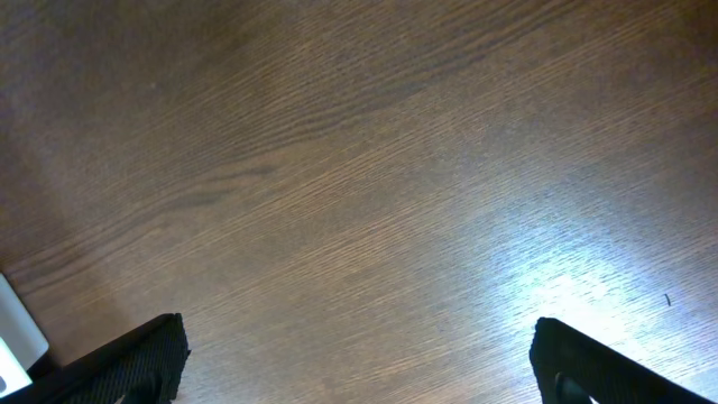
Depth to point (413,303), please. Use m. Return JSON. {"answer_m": 0.287}
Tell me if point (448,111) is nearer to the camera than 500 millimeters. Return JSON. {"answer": true}
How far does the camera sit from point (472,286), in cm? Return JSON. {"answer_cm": 28.2}
